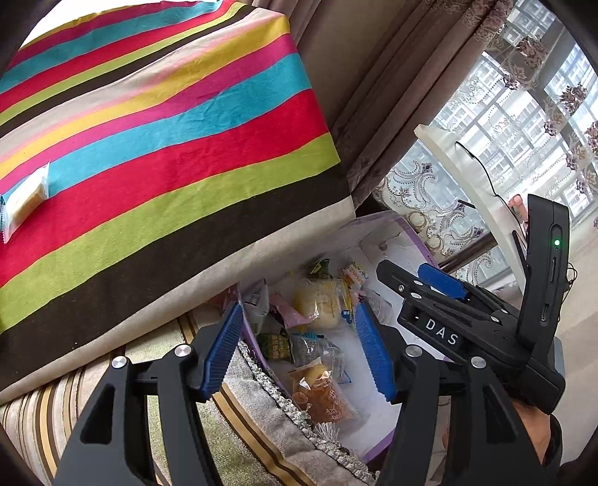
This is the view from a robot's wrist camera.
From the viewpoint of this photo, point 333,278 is 336 mm away.
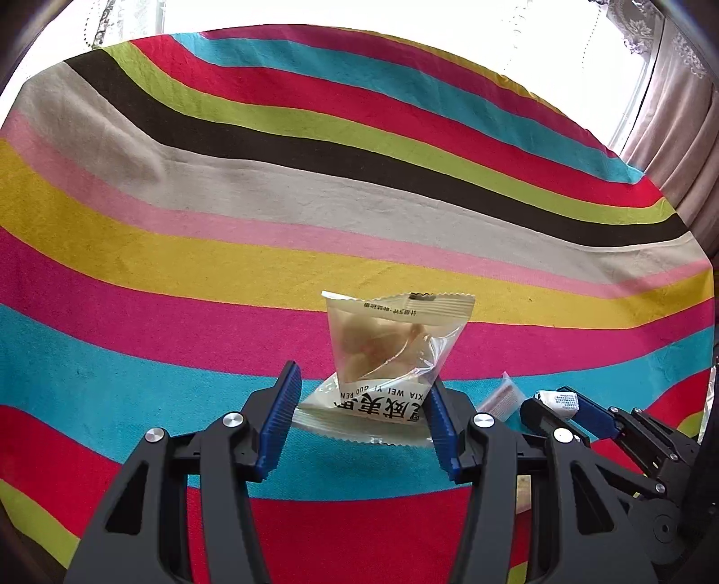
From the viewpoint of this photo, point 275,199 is 197 mm away.
